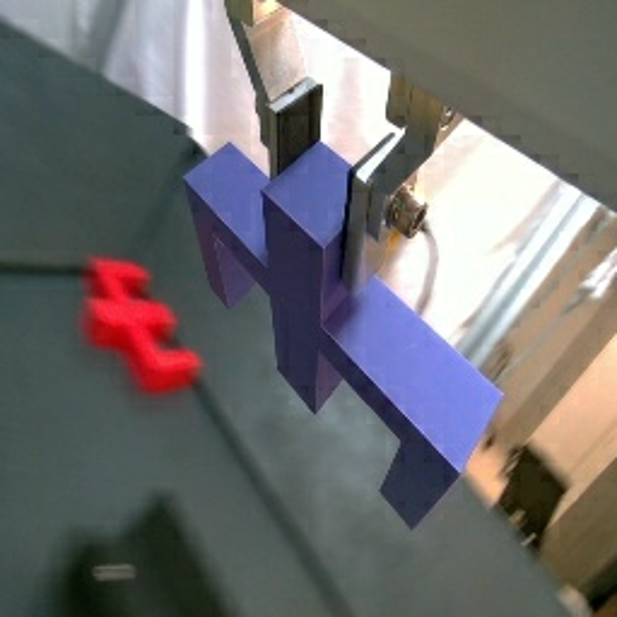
### Give me the range from the camera to the spot at pixel [526, 550]. No need to be exact.
Approx. 460 mm

### Give me the range from the camera to the spot at pixel [222, 256]. No need to be exact.
Approx. 206 mm

### What depth would a depth sensor at the camera report for the spot at pixel [555, 278]? No need to be exact.
Approx. 2178 mm

### Let me know whether the spot at pixel [27, 292] is farther from the camera than 200 mm.
Yes

### How far do you reckon the spot at pixel [27, 292] is from the spot at pixel [239, 589]? No need to be exact.
Approx. 339 mm

### The spot at pixel [80, 435] closer than 720 mm to the lens?
Yes

### Of the spot at pixel [232, 56] and the spot at pixel [239, 589], which is a longer way from the camera?
The spot at pixel [232, 56]

### Could you tell me how far apart the spot at pixel [232, 56] and the spot at pixel [222, 256] really are? No need to be exact.
Approx. 567 mm

